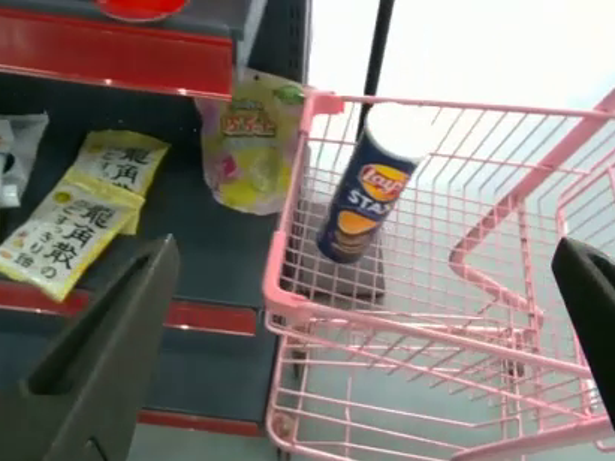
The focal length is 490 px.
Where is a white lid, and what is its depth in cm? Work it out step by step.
Pixel: (395, 126)
Edge pixels: (365, 123), (431, 138)
Span in the image = √((431 - 365)² + (138 - 123)²) = 68 px
True span ≈ 6.4 cm
Depth = focal length · true span / span in the image = 490 · 6.4 / 68 = 46.1 cm
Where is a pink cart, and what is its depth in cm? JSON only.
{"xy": [376, 403], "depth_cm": 113.9}
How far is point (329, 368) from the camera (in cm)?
116.0
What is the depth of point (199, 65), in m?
0.336
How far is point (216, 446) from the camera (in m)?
1.060
